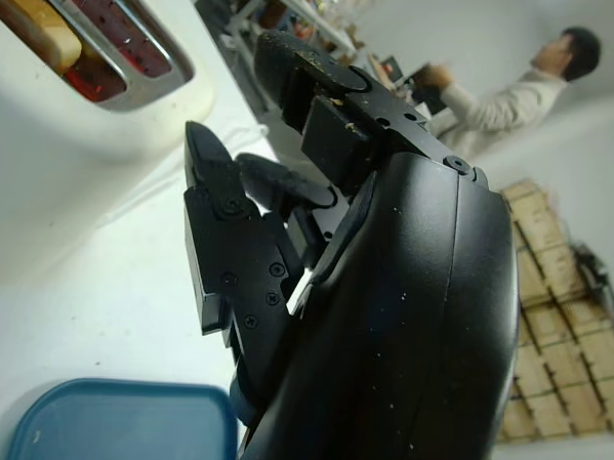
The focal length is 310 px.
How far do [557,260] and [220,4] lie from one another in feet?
11.05

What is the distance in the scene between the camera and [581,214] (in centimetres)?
263.2

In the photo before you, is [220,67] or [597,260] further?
[597,260]

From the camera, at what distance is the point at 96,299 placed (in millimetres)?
229

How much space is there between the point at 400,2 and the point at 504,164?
2.10m

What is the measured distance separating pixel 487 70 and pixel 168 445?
3.74 meters

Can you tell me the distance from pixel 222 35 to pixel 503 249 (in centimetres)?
270.6

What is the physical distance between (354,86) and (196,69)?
12.0 cm

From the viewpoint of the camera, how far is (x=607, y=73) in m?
2.58

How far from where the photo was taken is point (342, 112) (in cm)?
9.3

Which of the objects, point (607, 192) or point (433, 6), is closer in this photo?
point (607, 192)

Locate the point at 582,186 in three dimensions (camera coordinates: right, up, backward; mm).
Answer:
(2333, 365, -2638)

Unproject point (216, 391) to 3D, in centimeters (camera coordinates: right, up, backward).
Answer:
(-7.9, -14.2, -26.9)

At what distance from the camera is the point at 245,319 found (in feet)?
0.23

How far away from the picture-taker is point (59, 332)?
0.663 ft

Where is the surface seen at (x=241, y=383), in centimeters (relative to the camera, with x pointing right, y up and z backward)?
(-1.4, -3.2, -6.4)

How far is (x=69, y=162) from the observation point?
0.354 feet

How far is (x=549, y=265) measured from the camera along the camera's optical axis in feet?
8.37

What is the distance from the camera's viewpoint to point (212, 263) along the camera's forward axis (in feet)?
0.25

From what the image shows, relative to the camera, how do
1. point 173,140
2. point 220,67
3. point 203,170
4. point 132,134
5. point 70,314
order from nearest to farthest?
1. point 203,170
2. point 132,134
3. point 173,140
4. point 70,314
5. point 220,67

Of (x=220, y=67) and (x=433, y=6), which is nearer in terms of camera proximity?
(x=220, y=67)

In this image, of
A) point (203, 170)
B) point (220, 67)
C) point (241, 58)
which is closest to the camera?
point (203, 170)

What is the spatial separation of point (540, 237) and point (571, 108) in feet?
3.92
